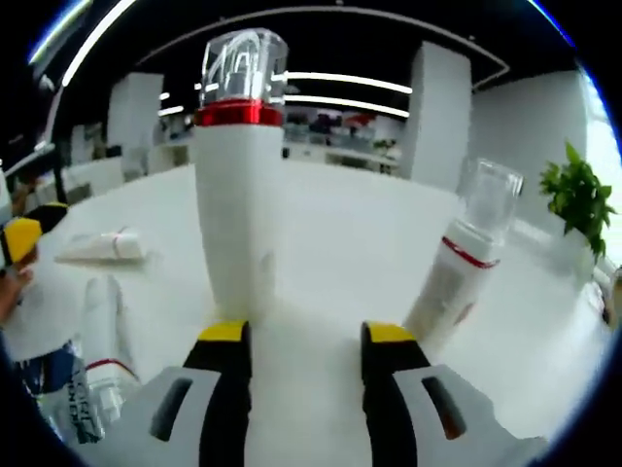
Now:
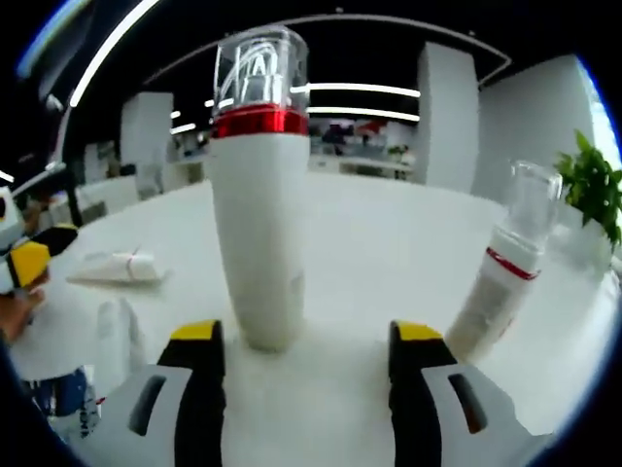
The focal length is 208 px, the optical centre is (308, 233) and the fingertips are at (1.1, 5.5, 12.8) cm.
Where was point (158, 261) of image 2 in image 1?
[143, 241]
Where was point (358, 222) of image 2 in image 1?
[337, 211]
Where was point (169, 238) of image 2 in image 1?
[153, 220]
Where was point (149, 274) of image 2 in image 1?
[134, 253]
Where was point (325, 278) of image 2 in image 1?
[300, 262]
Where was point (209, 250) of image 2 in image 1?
[191, 232]
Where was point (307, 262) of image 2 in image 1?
[284, 247]
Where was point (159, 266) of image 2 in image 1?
[144, 245]
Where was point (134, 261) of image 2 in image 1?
[120, 239]
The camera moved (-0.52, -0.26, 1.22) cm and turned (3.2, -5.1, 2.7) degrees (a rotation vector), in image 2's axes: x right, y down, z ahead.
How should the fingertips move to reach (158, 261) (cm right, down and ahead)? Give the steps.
In image 1: (143, 241)
Lens distortion: too large to triangulate
Depth ≈ 15.9 cm
Right of the camera ≈ -14.2 cm
Down from the camera ≈ 2.6 cm
From the fingertips = (right, down, depth) - fingertips = (-14.2, 2.6, 15.9) - (1.1, 5.5, 12.8) = (-15.3, -2.9, 3.1) cm
If I closed now, would that point be between the fingertips? no
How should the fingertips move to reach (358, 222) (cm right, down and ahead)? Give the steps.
In image 1: (337, 211)
Lens distortion: small
Corrected for the turn = (337, 211) rotated by (-3.2, 5.1, -2.7) degrees = (355, 221)
Disparity in x = 355 - 358 = -3 px, too small to triangulate
Depth ≈ 32.9 cm
Right of the camera ≈ 8.1 cm
Down from the camera ≈ -1.9 cm
From the fingertips = (right, down, depth) - fingertips = (8.1, -1.9, 32.9) - (1.1, 5.5, 12.8) = (7.0, -7.4, 20.1) cm
If I closed now, would that point be between the fingertips? no
